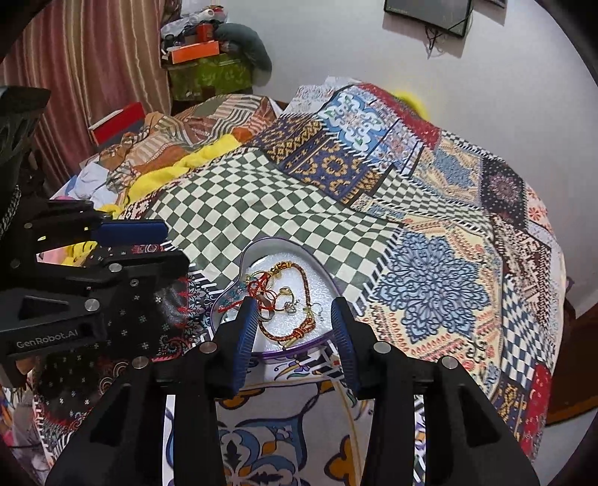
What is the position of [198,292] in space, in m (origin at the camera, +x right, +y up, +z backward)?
(-0.086, -0.042, -0.200)

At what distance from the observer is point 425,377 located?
0.206 ft

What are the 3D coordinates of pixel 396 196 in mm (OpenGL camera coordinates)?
(168, 81, -337)

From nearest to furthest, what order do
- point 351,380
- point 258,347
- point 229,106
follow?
point 351,380
point 258,347
point 229,106

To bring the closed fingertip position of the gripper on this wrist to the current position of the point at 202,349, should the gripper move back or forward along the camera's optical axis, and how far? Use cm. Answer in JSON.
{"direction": "back", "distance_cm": 5.3}

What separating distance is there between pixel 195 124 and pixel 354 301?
0.897 m

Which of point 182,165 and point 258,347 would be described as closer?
point 258,347

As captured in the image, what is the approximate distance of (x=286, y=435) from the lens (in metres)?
0.105

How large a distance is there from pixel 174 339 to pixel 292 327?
103 mm

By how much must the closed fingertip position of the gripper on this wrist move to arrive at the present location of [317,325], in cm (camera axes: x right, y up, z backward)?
(1.8, -2.0, -3.0)

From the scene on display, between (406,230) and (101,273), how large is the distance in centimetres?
28.4

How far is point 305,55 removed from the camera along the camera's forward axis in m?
1.031

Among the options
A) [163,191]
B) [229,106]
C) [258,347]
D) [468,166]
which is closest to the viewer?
[258,347]

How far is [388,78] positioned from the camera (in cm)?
89.4

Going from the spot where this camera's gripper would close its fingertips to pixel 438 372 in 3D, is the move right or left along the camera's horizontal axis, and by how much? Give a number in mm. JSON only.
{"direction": "right", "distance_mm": 51}

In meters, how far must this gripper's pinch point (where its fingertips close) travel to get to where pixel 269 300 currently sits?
0.049

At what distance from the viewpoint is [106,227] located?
0.374 feet

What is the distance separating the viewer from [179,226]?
0.788 ft

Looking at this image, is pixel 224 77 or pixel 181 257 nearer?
pixel 181 257

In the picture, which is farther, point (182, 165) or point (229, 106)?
point (229, 106)

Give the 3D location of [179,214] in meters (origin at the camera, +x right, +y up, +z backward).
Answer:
(-0.130, 0.038, -0.244)

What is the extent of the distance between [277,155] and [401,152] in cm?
25.6

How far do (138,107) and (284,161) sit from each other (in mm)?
982

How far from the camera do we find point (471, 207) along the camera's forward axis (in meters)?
0.316

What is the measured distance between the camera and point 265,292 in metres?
0.179

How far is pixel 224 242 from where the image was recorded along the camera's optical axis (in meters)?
0.227

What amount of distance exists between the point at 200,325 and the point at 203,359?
12.4 centimetres
